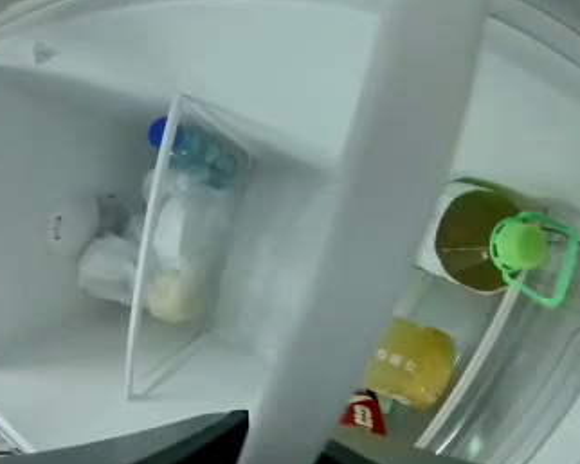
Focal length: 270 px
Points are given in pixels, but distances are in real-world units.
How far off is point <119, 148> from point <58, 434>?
about 451 millimetres
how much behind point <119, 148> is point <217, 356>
about 81 millimetres
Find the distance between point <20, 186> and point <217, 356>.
about 450 millimetres
